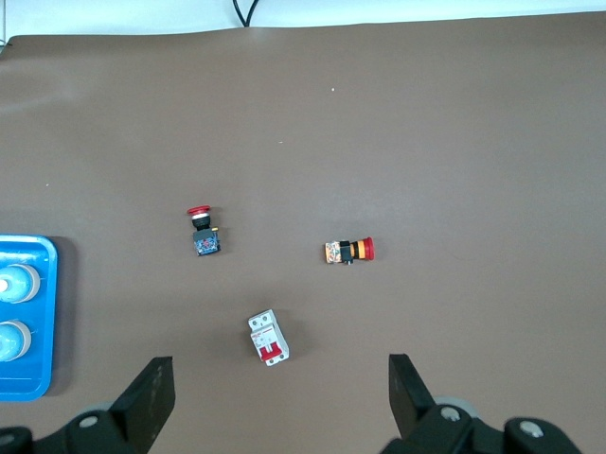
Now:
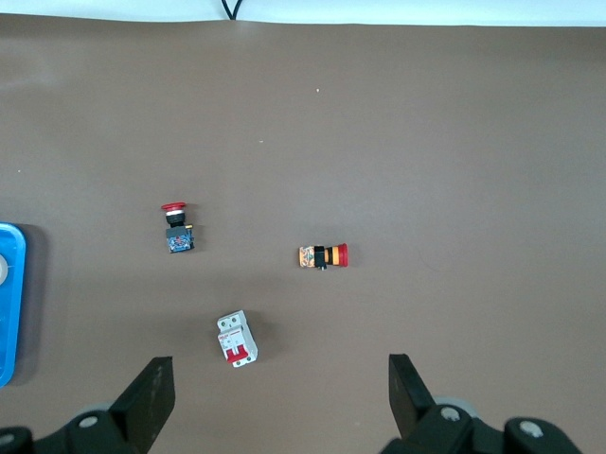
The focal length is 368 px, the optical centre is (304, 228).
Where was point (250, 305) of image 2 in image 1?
[279, 304]
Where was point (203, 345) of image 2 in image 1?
[234, 346]
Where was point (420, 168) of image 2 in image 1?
[438, 159]
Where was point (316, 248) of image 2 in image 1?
[342, 243]
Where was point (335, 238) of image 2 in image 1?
[359, 233]
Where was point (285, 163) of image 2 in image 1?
[305, 162]
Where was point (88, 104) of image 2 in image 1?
[111, 116]
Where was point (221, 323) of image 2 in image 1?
[252, 323]
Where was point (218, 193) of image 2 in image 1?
[241, 195]
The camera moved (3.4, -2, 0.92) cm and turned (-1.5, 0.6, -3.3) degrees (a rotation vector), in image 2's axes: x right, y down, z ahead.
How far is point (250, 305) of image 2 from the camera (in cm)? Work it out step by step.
In image 1: (279, 304)
Lens distortion: small
With the camera's turn undone = (279, 304) rotated by (1.5, -0.6, 3.3) degrees = (271, 292)
Disparity in x = 271 - 250 = 21 px
Pixels from centre = 271 - 304 = -33 px
Depth = (focal length * move right - pixels from centre * move ahead) / disparity = (368 * 3.4 - (-33) * 0.92) / 21 = (1251.2 - (-30.36)) / 21 = 1281.56 / 21 = 61.0 cm
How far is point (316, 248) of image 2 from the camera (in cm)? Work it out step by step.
In image 1: (342, 243)
Lens distortion: small
With the camera's turn undone = (342, 243) rotated by (1.5, -0.6, 3.3) degrees = (337, 235)
Disparity in x = 337 - 316 = 21 px
Pixels from centre = 337 - 304 = 33 px
Depth = (focal length * move right - pixels from centre * move ahead) / disparity = (368 * 3.4 - 33 * 0.92) / 21 = (1251.2 - 30.36) / 21 = 1220.84 / 21 = 58.1 cm
